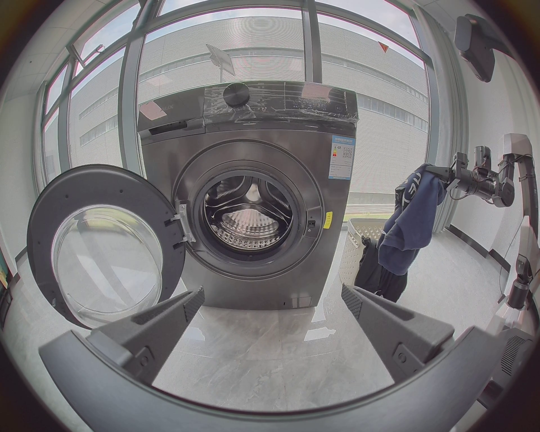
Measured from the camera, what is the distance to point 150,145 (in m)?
0.307

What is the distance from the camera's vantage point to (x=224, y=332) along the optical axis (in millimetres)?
510

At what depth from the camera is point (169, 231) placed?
35.3 cm

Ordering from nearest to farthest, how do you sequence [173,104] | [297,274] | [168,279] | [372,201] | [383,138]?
[173,104] → [168,279] → [297,274] → [383,138] → [372,201]

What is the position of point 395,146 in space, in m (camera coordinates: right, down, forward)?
(1.181, -0.650, 1.021)

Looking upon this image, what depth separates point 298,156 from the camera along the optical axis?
0.336 m

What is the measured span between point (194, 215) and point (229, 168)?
0.581 feet

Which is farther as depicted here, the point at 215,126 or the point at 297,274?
the point at 297,274

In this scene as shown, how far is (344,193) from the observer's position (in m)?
0.376

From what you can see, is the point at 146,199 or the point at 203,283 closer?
the point at 146,199

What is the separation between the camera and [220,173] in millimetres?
354

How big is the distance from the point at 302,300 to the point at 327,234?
1.151ft

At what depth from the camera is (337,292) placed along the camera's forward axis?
27.24 inches

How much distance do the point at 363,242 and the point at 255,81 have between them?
0.638m

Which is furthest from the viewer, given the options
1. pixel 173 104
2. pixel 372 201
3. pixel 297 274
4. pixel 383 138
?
pixel 372 201

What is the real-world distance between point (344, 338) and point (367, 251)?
0.392 meters

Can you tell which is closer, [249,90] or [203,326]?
[249,90]

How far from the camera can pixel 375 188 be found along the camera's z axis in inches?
47.78

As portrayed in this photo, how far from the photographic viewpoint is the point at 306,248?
0.458 metres

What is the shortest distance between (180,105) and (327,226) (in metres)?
0.518

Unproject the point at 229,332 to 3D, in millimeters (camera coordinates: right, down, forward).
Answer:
(-171, 504, 510)

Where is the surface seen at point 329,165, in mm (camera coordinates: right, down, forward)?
(153, -127, 344)

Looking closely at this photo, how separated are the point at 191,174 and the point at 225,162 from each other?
0.332 ft
